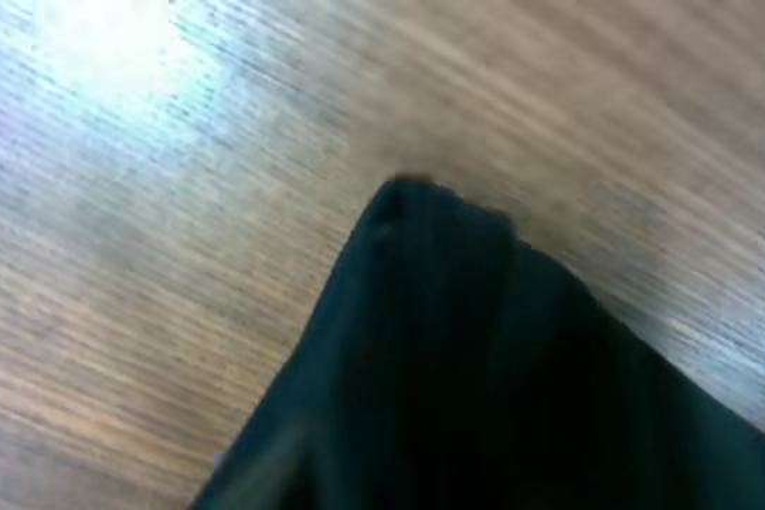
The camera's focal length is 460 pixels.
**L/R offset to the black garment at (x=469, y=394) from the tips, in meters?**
right: 0.017 meters

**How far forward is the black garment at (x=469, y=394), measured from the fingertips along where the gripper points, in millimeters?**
5 millimeters

